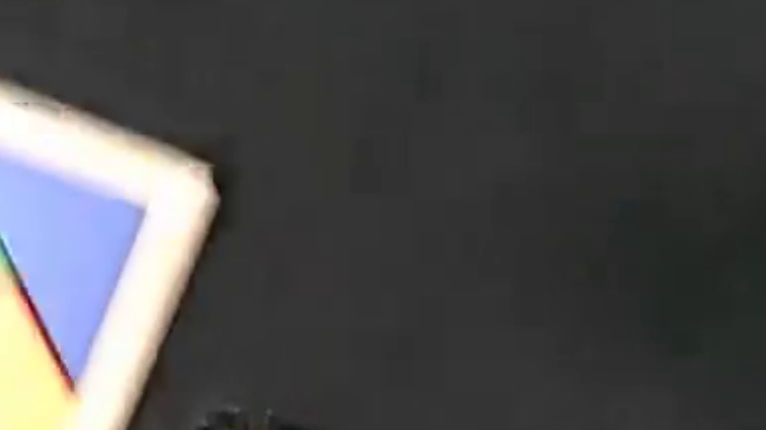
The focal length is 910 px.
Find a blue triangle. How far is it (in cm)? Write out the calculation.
Pixel: (69, 236)
Opposite edges: (11, 259), (128, 201)
Size in the image = √((128 − 11)² + (259 − 201)²) = 131 px
Physical size ≈ 2.9 cm
Depth = focal length × physical size ÷ size in the image = 910 × 2.9 ÷ 131 = 20.1 cm
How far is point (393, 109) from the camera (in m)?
0.204
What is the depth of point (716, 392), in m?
0.226
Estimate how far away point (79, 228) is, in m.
0.203
